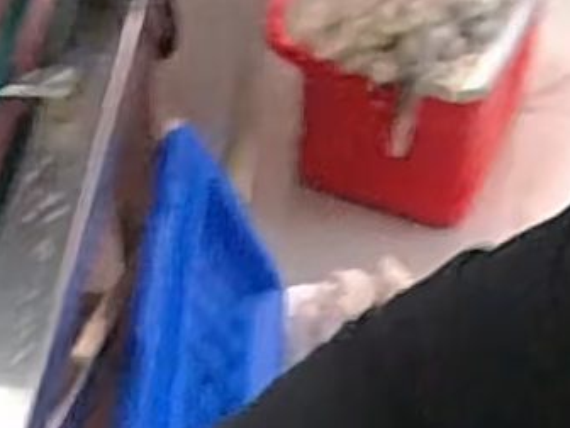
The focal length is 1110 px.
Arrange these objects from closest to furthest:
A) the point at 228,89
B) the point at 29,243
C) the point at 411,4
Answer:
the point at 29,243, the point at 411,4, the point at 228,89

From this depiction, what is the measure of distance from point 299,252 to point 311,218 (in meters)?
0.044

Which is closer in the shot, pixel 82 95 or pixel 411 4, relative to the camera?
pixel 82 95

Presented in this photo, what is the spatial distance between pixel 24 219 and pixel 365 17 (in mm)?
542

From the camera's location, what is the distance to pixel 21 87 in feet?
1.985

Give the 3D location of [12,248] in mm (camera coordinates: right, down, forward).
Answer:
(-135, 16, 568)

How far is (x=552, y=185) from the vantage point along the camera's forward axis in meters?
1.252

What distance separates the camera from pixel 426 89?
3.496ft

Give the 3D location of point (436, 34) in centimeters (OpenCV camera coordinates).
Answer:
(14.7, -17.3, 105.6)

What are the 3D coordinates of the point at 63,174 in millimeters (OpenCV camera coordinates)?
(-116, -22, 598)

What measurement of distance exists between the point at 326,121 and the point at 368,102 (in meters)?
0.045

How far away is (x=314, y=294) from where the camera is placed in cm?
87.7

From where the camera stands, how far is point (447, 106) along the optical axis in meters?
1.084

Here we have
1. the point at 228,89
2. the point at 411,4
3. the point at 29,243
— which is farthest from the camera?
the point at 228,89

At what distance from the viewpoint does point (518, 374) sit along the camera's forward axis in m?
0.347

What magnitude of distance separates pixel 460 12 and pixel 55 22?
492mm

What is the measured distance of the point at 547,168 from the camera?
49.37 inches

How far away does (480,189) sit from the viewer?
4.006ft

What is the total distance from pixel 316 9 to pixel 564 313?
32.68 inches

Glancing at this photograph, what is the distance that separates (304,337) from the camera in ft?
2.775

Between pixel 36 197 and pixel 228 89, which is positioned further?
pixel 228 89

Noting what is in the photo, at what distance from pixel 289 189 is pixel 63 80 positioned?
71.2 cm

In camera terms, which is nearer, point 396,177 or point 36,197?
point 36,197
